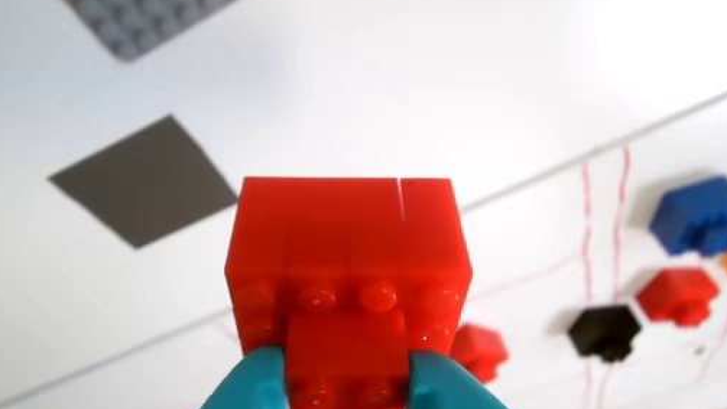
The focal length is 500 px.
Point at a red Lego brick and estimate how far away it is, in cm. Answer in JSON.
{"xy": [678, 296], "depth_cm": 28.5}
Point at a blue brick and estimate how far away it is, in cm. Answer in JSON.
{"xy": [697, 217], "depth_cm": 23.4}
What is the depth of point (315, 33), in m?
0.16
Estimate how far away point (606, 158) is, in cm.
21.6
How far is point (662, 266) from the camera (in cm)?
29.3
